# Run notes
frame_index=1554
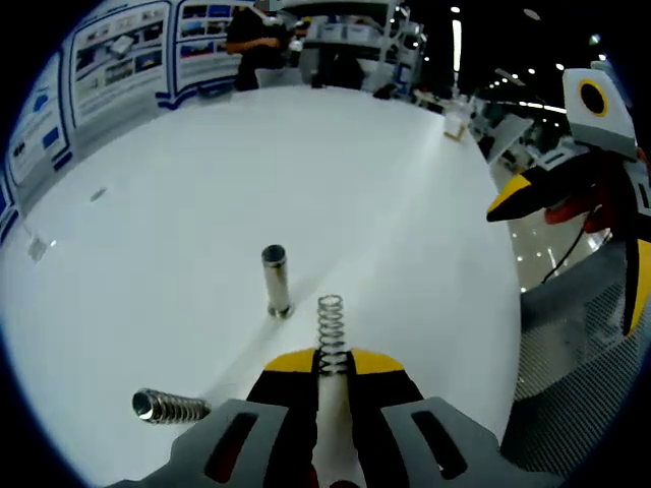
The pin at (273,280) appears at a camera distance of 10.3cm.
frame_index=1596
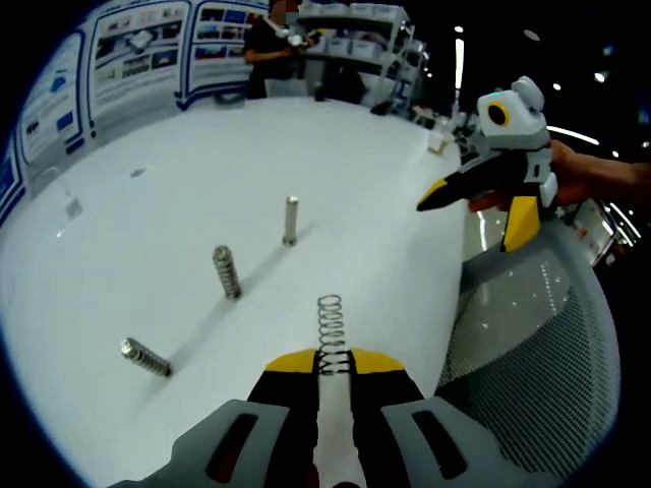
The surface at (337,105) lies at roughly 118.6cm from the camera.
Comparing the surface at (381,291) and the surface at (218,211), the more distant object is the surface at (218,211).
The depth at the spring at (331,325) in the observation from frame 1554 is 13.4cm.
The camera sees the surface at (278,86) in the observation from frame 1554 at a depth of 102.4cm.
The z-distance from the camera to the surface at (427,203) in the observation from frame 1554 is 25.3cm.
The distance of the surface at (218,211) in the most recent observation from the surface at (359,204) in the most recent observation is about 20.8cm.
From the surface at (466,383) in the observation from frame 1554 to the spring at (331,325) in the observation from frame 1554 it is 11.2cm.
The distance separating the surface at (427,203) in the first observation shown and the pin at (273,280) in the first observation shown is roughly 22.7cm.
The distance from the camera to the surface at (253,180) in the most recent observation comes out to 32.8cm.
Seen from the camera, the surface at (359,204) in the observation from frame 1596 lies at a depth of 32.8cm.
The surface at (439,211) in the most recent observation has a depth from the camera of 37.2cm.
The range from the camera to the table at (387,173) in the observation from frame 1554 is 29.3cm.
